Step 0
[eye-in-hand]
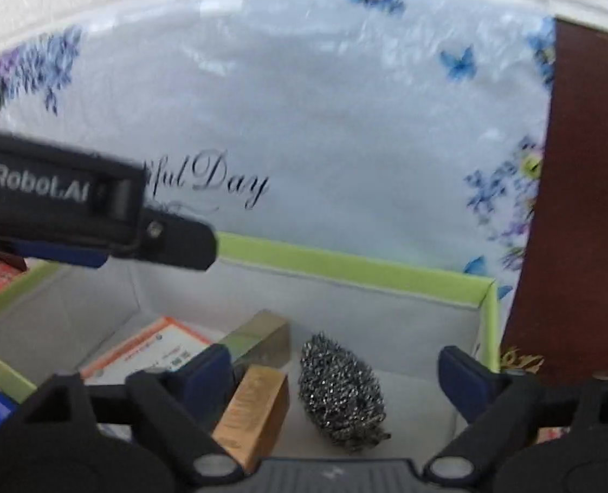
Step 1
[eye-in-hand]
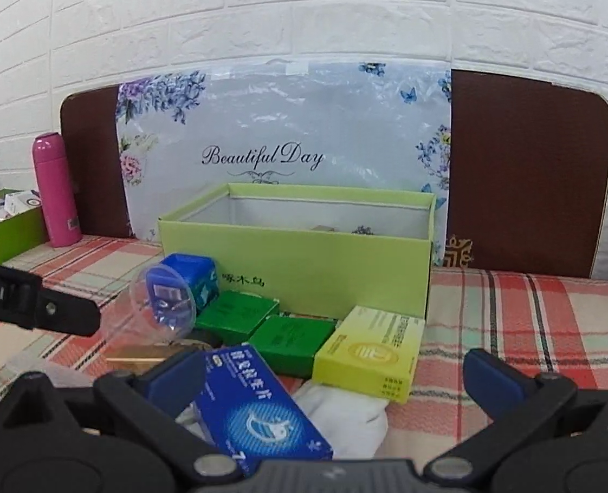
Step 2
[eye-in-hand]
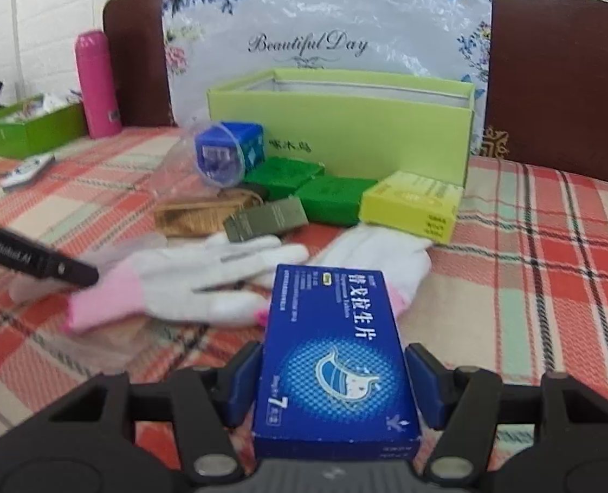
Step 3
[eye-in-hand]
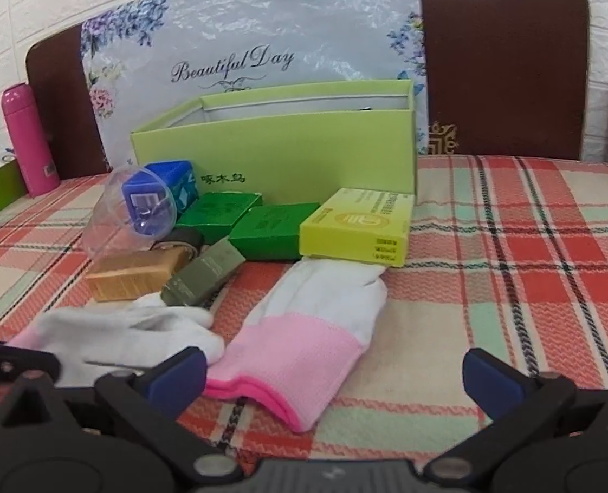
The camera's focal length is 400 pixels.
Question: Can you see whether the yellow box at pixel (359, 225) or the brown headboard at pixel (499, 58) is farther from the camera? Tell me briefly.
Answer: Looks like the brown headboard.

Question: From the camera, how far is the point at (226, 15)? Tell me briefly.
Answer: 44.3 cm or so.

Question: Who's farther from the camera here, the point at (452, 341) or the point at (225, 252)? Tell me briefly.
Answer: The point at (225, 252) is farther.

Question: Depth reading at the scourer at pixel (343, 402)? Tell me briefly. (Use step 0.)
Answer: 21.1 cm from the camera.

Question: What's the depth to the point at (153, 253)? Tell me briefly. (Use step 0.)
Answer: About 12.3 cm from the camera.

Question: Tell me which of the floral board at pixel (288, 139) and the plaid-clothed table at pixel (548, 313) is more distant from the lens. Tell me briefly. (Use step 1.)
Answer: The floral board is the farther one.

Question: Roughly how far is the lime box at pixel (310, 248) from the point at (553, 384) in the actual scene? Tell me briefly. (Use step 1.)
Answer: It comes to 29.1 cm.

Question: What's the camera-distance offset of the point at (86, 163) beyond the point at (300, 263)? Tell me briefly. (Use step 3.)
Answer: Depth difference is 34.8 cm.

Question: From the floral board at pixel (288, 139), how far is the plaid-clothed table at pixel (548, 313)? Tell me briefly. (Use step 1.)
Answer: About 37.1 cm, straight-line.

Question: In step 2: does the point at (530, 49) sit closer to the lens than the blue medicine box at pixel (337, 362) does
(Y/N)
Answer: N.

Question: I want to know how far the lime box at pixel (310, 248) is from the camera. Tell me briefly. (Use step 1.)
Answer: The lime box at pixel (310, 248) sits about 36.2 cm away.

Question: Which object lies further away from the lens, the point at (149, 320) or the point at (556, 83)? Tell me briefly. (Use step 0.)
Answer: The point at (149, 320) sits farther back.

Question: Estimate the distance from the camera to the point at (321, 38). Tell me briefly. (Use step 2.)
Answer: It's 48.9 cm away.

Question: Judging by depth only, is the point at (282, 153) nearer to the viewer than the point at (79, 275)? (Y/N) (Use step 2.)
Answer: N.

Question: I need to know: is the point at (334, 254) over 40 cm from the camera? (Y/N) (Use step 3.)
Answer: N.

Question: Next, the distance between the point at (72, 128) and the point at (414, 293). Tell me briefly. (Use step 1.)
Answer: Around 63.7 cm.

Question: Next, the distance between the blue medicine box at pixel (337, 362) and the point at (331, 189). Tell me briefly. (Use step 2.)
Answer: It's about 24.1 cm.

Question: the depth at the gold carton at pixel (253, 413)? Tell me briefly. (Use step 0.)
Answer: It's roughly 20.7 cm from the lens.

